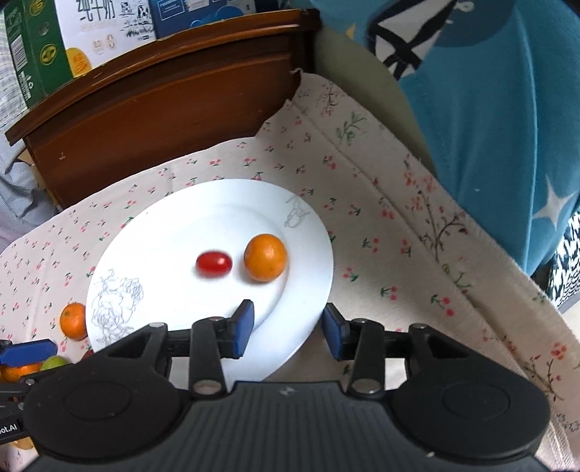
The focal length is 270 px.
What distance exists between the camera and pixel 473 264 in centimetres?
11.3

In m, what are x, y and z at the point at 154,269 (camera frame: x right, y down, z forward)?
(-0.099, 0.019, 0.185)

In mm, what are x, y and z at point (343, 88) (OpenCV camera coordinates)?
(54, -145, 218)

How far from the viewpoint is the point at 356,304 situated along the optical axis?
0.555ft

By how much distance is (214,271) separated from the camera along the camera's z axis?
17.0 cm

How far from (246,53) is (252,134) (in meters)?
0.115

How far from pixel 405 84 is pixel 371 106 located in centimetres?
6.4

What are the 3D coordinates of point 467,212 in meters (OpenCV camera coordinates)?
(0.086, -0.015, 0.107)

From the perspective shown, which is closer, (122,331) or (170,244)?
(122,331)

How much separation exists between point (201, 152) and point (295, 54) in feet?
0.571

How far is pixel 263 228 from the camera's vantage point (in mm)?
193

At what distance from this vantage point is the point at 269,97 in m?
0.311

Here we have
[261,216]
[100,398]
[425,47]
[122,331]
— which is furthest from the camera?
[261,216]

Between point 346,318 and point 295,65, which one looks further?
point 295,65

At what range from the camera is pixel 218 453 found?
3.6 centimetres

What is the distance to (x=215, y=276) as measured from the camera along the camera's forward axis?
6.83 inches

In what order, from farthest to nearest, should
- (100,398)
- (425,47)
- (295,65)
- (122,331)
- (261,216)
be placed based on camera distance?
(295,65), (261,216), (122,331), (425,47), (100,398)

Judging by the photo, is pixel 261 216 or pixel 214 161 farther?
pixel 214 161

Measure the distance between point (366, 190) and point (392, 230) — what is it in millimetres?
40

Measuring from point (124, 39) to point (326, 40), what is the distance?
36.1 cm

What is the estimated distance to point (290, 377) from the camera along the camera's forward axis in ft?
0.430

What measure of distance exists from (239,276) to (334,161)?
0.429 feet

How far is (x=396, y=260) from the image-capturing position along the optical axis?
17.5 cm
